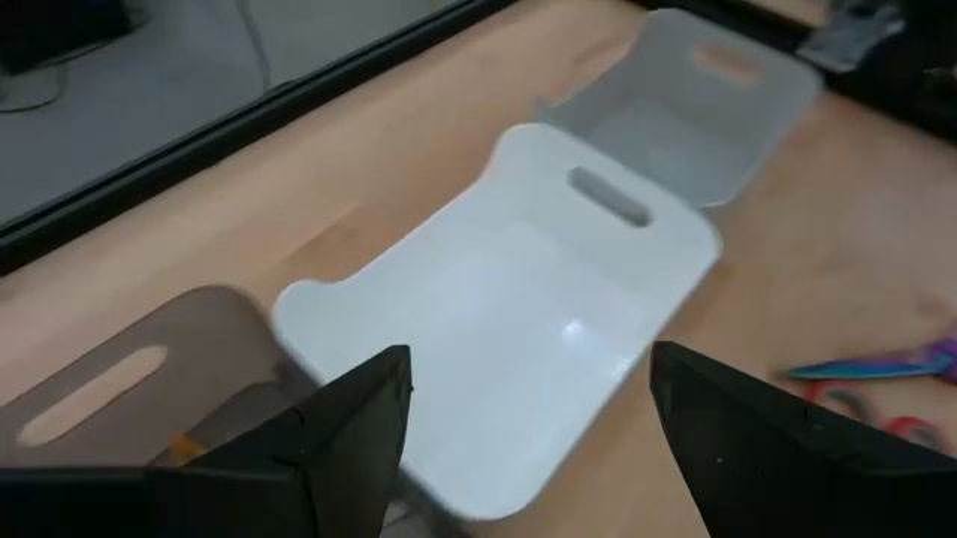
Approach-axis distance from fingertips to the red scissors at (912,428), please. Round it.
roughly 13 cm

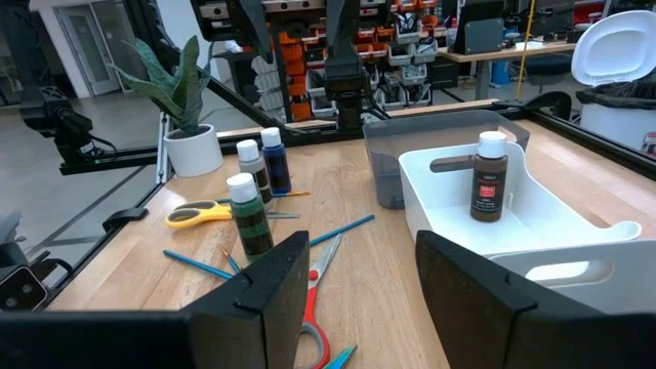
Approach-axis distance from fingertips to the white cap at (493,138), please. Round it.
roughly 24 cm

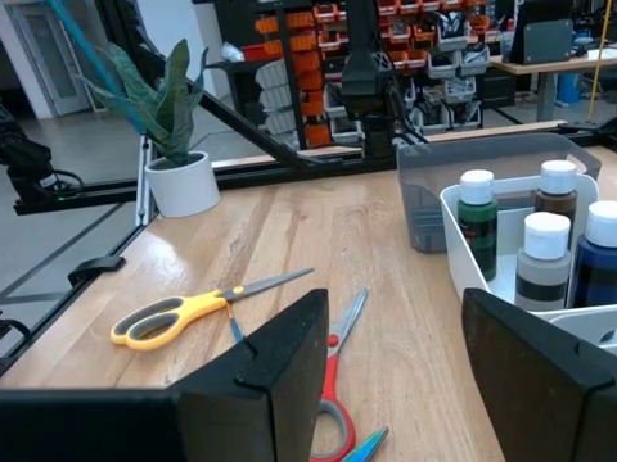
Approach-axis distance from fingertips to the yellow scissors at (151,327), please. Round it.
roughly 22 cm

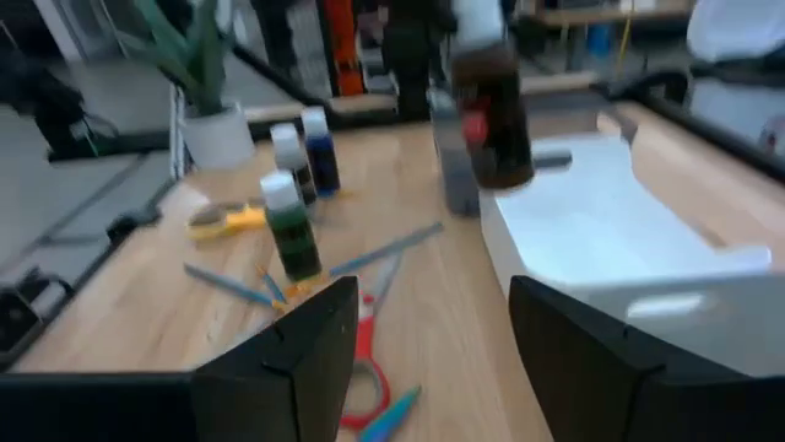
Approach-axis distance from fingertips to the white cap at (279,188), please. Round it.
roughly 21 cm

